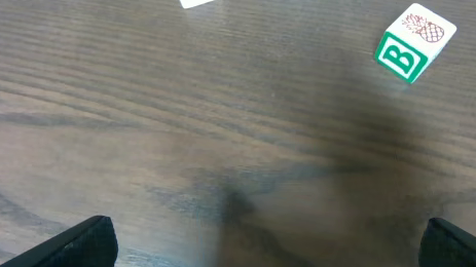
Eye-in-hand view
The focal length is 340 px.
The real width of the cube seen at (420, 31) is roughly three centimetres.
